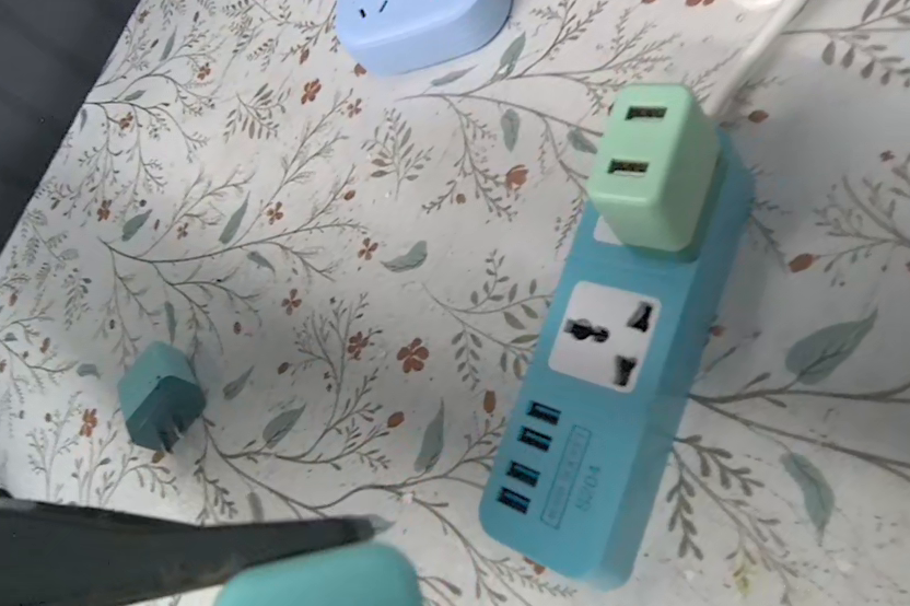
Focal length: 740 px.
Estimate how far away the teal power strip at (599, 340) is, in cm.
25.9
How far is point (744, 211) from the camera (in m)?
0.275
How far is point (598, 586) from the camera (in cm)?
25.6
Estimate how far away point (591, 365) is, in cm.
26.5
